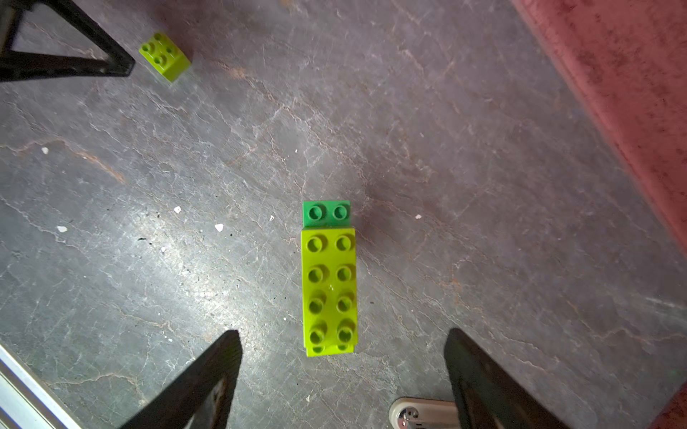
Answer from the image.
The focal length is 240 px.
(1) After swapping the lime lego brick located at 327,245 with the green toy block located at 158,49, is the green toy block located at 158,49 on the right or left side of the lime lego brick located at 327,245, as seen by the camera?
Solution: right
(2) A tool is carried from the lime lego brick located at 327,245 straight over to the green toy block located at 158,49. Does it head right or left in the picture?
Solution: left
